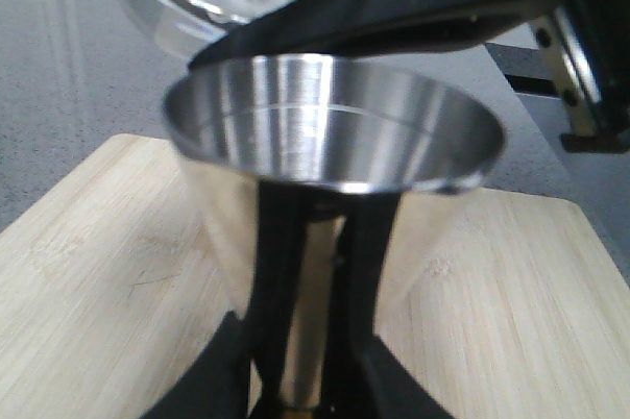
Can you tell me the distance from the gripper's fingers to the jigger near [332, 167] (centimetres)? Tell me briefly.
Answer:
The distance separating the jigger near [332, 167] from the fingertips is 4.9 centimetres.
